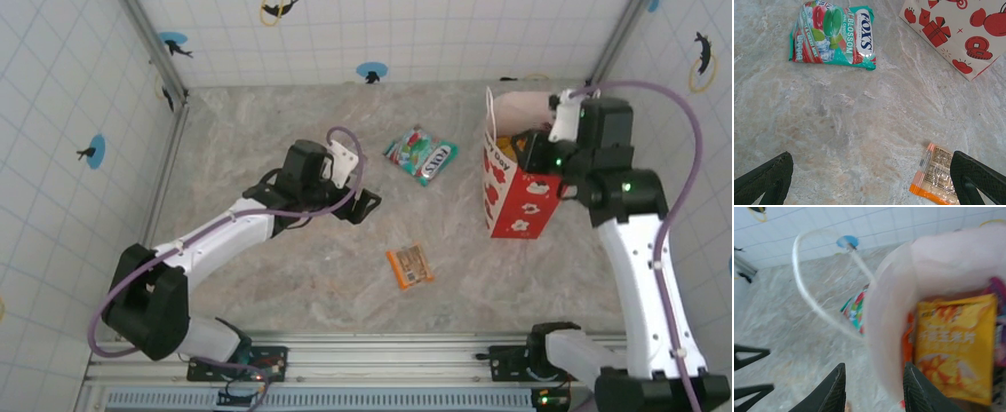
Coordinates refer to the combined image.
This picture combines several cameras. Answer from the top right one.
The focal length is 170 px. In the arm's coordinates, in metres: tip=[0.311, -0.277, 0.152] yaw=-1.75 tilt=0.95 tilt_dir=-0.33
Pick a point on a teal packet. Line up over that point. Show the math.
Teal packet: pixel (833, 36)
Spot straight below the gripper: (849, 174)
Offset right in the image: about -0.040 m
Offset up in the image: about 0.207 m
Image right, in the arm's axes = (cos(yaw), sin(yaw)) = (cos(-1.75), sin(-1.75)) = (-0.178, -0.984)
Image up, in the arm's axes = (-sin(yaw), cos(yaw)) = (0.984, -0.178)
Move = offset right * image right + offset up * image up = -0.040 * (-0.178, -0.984) + 0.207 * (0.984, -0.178) = (0.211, 0.003) m
Target = tip + move = (0.311, -0.277) + (0.211, 0.003) = (0.522, -0.274) m
Length of the move = sqrt(0.211^2 + 0.003^2) = 0.211 m
Lined up to begin with (within 0.02 m)? 0.211 >= 0.02, so no
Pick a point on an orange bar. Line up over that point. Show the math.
Orange bar: pixel (938, 175)
Spot straight below the gripper: (849, 174)
Offset right in the image: about 0.124 m
Offset up in the image: about -0.001 m
Image right, in the arm's axes = (cos(yaw), sin(yaw)) = (cos(-1.75), sin(-1.75)) = (-0.178, -0.984)
Image up, in the arm's axes = (-sin(yaw), cos(yaw)) = (0.984, -0.178)
Move = offset right * image right + offset up * image up = 0.124 * (-0.178, -0.984) + (-0.001) * (0.984, -0.178) = (-0.023, -0.122) m
Target = tip + move = (0.311, -0.277) + (-0.023, -0.122) = (0.288, -0.399) m
Length of the move = sqrt((-0.023)^2 + (-0.122)^2) = 0.124 m
Lined up to begin with (within 0.02 m)? 0.124 >= 0.02, so no
